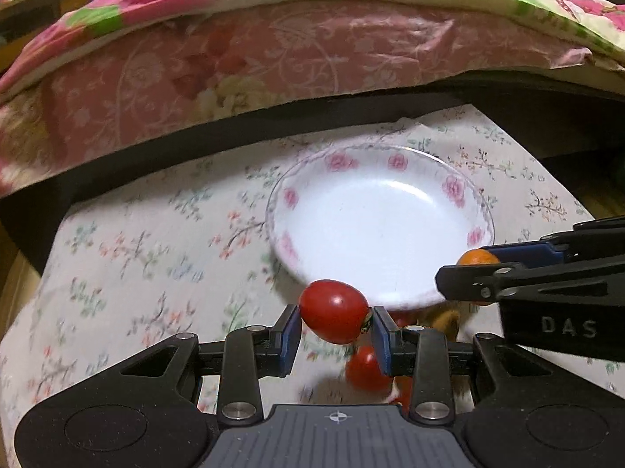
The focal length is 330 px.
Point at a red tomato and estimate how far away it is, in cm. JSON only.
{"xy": [334, 310], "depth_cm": 13.8}
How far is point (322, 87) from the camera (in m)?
0.338
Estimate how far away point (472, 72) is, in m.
0.398
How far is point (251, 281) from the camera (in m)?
0.248
